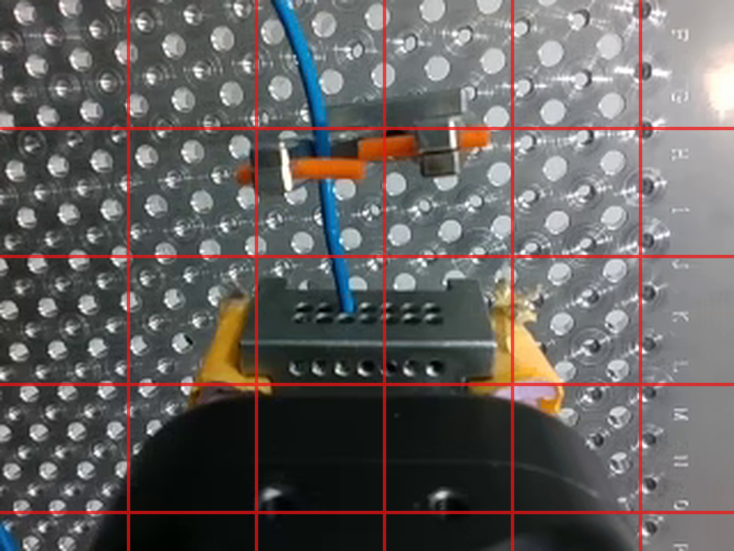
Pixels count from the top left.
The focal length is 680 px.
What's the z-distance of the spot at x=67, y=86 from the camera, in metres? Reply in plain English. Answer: Looks like 0.282 m.
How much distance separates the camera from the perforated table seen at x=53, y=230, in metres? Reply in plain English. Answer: About 0.300 m.
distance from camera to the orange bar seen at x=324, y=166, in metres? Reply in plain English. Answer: About 0.104 m.
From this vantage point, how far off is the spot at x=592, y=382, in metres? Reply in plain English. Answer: The spot at x=592, y=382 sits about 0.275 m away.
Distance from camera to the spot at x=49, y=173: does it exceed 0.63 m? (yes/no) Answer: No
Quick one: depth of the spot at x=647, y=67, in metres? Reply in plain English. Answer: Looks like 0.244 m.
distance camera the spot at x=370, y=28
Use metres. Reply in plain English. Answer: Somewhere near 0.257 m.
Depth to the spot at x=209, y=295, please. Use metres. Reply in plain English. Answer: Somewhere near 0.294 m.
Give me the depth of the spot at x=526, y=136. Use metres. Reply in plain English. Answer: About 0.257 m from the camera.
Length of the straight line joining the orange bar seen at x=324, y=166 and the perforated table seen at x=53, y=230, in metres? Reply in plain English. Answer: Around 0.235 m, point to point.
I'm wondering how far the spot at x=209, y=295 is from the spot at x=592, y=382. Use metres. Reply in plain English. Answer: The distance is about 0.163 m.
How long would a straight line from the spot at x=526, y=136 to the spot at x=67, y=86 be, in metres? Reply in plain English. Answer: approx 0.185 m
